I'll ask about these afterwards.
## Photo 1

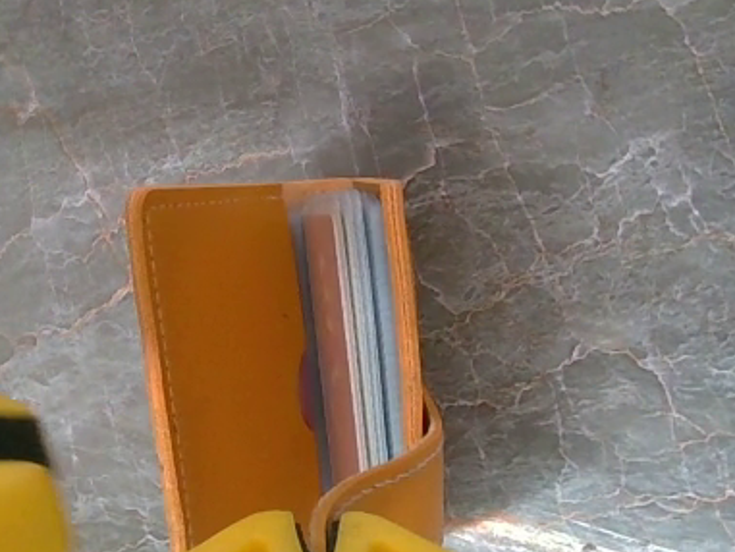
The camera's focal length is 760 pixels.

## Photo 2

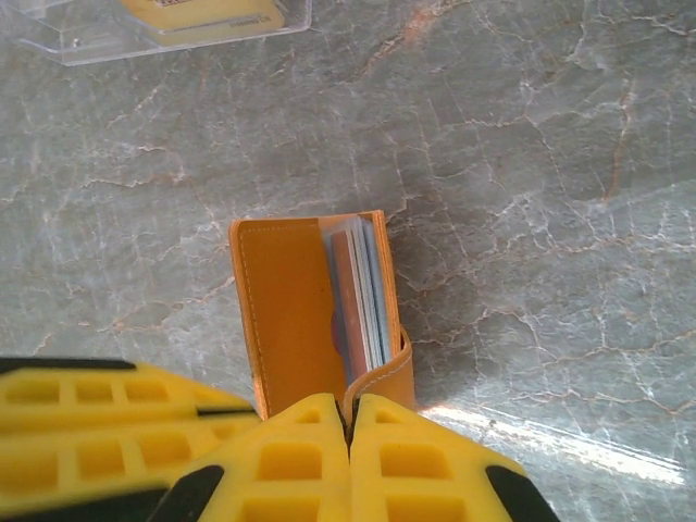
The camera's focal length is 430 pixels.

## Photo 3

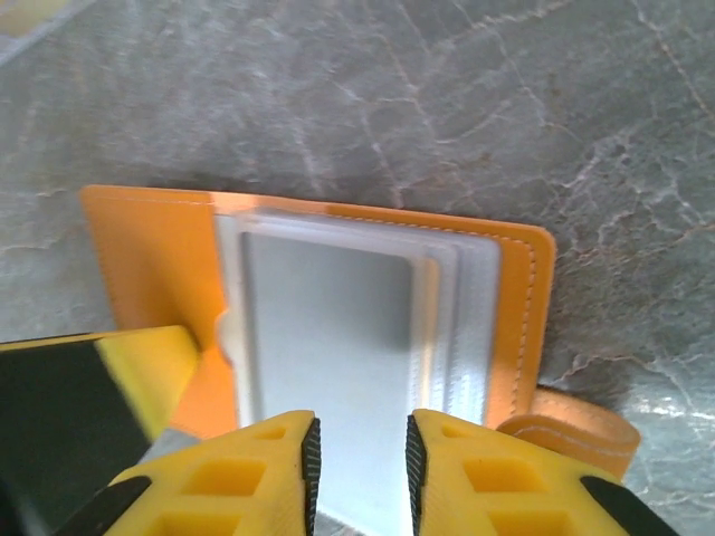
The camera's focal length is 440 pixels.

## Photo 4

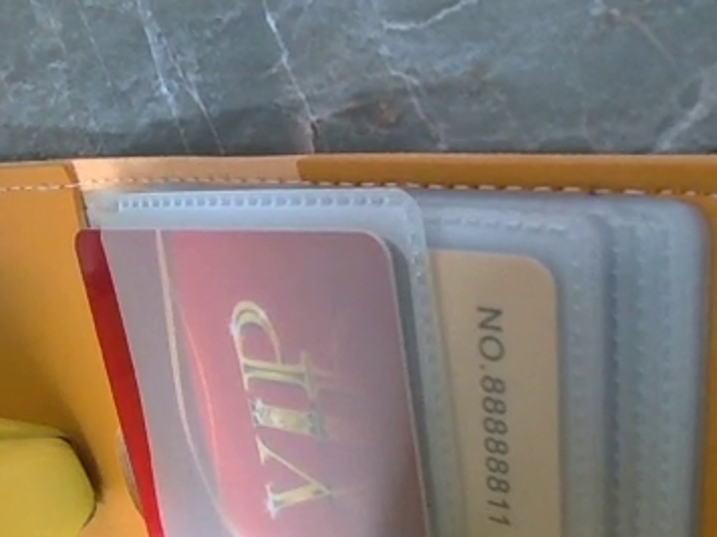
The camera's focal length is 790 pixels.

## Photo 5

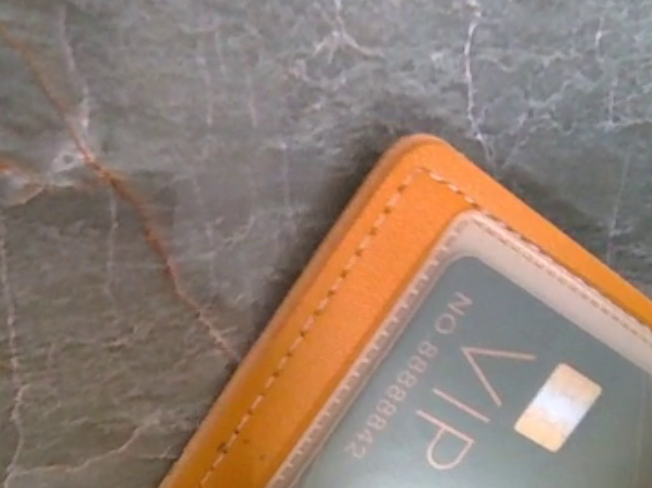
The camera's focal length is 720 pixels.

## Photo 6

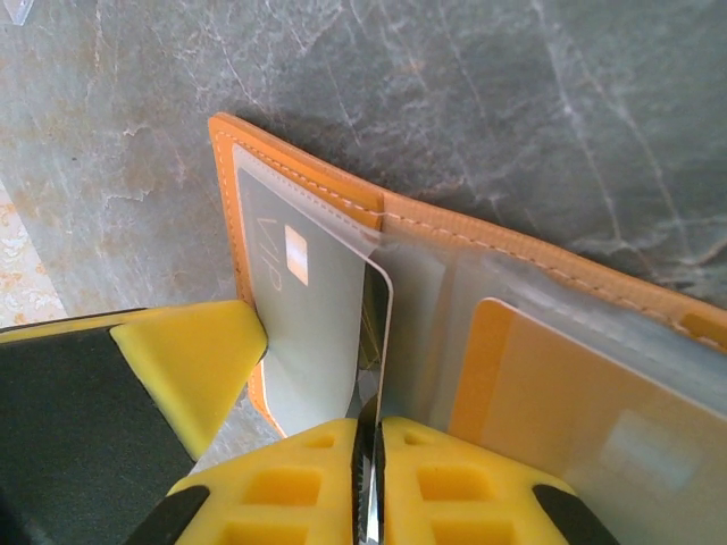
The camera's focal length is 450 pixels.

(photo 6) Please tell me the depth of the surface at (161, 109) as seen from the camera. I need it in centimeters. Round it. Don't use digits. Thirteen centimetres.
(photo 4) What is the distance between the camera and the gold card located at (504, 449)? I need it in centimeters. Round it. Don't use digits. Eight centimetres.
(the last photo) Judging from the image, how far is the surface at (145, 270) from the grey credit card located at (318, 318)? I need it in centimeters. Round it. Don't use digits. Fourteen centimetres.
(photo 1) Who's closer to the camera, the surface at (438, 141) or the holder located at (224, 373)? The holder located at (224, 373).
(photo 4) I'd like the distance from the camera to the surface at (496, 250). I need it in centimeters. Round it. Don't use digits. Seven centimetres.
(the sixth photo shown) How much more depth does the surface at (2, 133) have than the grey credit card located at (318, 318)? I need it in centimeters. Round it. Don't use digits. Twenty-one centimetres.
